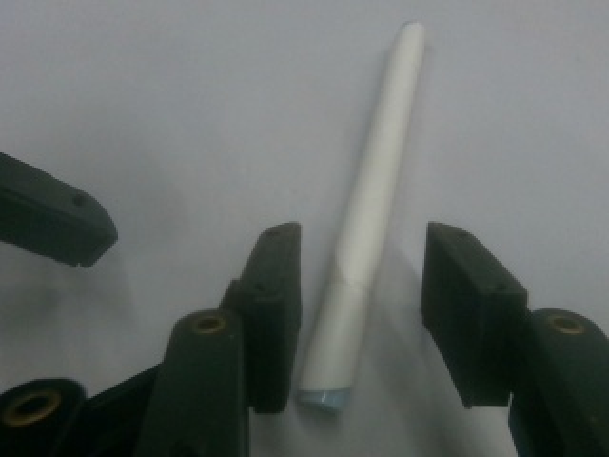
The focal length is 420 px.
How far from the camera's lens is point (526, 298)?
2.54 inches

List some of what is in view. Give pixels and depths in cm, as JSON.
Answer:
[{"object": "pen", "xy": [372, 229], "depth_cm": 11.3}]

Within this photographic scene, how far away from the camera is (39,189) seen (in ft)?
0.32

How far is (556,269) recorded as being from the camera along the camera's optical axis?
0.11m

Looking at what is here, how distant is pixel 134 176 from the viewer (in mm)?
145

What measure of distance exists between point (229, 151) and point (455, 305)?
100 mm

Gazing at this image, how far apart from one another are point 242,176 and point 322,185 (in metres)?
0.03

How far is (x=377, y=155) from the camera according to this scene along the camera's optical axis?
128 millimetres

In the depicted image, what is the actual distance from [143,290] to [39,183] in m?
0.04

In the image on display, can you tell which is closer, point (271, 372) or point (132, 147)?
point (271, 372)

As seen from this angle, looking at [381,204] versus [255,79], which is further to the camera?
[255,79]

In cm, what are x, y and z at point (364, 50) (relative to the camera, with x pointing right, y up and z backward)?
(2.5, 7.5, -17.3)

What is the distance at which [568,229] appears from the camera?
0.12 m

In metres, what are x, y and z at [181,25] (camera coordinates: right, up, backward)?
(-0.056, 0.093, -0.192)

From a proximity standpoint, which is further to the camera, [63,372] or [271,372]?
[63,372]

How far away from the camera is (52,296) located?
122mm

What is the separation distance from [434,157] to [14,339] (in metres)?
0.14

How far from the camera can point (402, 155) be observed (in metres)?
0.13
